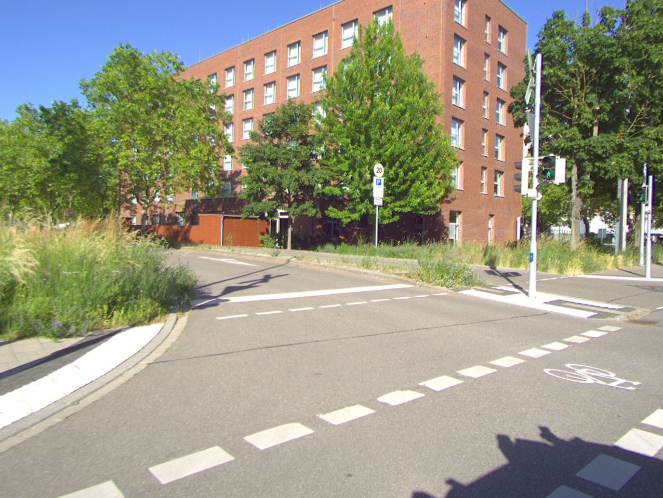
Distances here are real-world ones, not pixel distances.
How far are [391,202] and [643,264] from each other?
12459 millimetres

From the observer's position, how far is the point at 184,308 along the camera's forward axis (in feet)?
26.2

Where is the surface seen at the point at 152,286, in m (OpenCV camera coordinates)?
(-3.00, 0.60, 7.97)

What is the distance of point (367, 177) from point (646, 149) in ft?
39.2

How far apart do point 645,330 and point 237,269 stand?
10.1 meters

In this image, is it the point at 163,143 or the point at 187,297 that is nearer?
the point at 187,297

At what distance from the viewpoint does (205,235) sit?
32582 millimetres

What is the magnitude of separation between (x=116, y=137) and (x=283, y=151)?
16.2m

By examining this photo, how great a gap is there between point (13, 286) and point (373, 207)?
19.7 meters

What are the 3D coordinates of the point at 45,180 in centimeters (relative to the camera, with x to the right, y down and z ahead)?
(-2814, -645, 4618)

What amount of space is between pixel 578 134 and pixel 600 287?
28.3 ft

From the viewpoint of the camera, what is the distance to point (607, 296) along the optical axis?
457 inches

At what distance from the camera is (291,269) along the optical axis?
14529 mm

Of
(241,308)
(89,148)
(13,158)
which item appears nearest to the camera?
(241,308)

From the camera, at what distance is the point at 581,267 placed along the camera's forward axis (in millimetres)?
17097

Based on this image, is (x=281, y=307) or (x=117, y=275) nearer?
(x=117, y=275)

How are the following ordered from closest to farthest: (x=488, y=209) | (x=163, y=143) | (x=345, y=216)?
(x=345, y=216)
(x=163, y=143)
(x=488, y=209)

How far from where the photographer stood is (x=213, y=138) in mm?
36194

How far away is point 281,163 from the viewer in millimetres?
31026

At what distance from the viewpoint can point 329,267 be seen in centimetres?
1532

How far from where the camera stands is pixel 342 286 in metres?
11.2

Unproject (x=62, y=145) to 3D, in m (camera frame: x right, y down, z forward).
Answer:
(-18.95, -6.97, 33.09)
